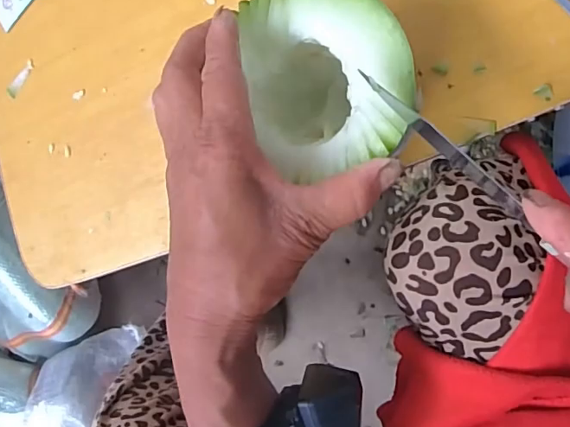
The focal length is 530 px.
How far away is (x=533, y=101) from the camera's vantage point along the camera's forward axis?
0.319m

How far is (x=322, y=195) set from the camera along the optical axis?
235mm

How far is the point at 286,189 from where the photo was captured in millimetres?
234

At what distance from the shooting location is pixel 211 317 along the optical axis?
0.744ft

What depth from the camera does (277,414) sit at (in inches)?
10.38

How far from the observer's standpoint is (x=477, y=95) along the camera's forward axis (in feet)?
1.088

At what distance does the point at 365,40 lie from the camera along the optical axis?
248 mm

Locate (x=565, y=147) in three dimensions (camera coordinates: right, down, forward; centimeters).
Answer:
(27.0, -5.8, 46.2)

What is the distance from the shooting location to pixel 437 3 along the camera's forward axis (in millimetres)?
335

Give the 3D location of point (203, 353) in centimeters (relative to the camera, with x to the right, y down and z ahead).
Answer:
(-3.8, 6.3, 23.1)

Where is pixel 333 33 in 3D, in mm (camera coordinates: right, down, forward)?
(23, -90, 257)

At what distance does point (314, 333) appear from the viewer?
704mm
